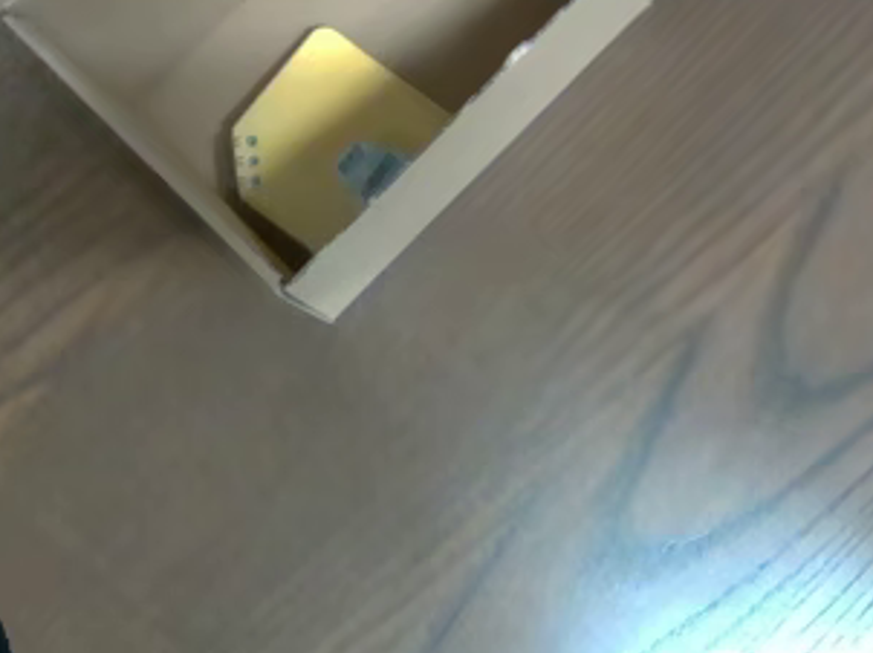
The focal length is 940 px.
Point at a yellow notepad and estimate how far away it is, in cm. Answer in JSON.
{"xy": [336, 102], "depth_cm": 38.7}
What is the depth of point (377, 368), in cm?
39.2
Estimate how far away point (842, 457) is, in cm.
37.7
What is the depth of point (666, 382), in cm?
38.4
